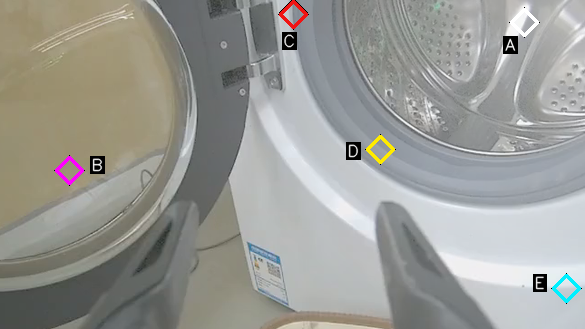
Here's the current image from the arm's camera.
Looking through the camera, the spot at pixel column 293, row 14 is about 47.3 cm away.
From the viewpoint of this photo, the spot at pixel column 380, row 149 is 48.7 cm away.
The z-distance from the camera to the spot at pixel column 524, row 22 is 68.7 cm.
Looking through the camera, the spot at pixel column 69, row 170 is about 38.5 cm away.
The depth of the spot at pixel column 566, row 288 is 40.1 cm.
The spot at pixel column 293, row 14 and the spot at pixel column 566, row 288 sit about 37.3 cm from each other.
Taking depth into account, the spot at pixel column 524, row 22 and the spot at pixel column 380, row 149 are 37.9 cm apart.
